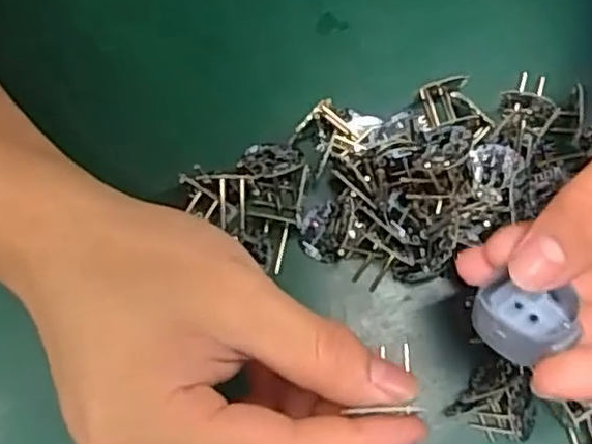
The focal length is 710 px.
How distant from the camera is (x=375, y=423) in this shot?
201 mm

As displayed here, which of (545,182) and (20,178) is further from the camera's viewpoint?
(545,182)

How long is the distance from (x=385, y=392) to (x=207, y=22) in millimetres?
193

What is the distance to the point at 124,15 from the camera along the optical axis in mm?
319

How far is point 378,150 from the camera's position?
28.3cm

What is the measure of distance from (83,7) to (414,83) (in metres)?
0.15

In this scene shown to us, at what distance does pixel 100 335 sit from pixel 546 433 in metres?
0.18

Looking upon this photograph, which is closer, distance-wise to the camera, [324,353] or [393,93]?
[324,353]

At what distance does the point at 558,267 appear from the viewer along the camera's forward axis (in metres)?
0.18

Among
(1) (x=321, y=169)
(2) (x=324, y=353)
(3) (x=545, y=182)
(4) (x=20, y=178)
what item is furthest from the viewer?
(1) (x=321, y=169)

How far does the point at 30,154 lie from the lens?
239 mm

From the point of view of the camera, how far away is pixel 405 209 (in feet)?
0.92

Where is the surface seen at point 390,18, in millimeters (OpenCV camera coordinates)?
(44, -92, 316)

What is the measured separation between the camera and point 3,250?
0.737ft

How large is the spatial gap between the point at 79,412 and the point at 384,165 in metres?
0.15

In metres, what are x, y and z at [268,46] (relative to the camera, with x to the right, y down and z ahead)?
(-0.011, -0.078, 0.316)

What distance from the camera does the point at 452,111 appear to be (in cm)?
30.0

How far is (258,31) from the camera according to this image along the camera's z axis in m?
0.32

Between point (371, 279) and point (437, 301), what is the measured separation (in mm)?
29

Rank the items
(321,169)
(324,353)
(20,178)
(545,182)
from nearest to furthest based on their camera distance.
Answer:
1. (324,353)
2. (20,178)
3. (545,182)
4. (321,169)

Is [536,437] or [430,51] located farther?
[430,51]

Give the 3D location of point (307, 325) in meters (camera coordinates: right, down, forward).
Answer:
(0.004, 0.030, 0.204)

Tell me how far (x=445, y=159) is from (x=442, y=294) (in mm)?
58
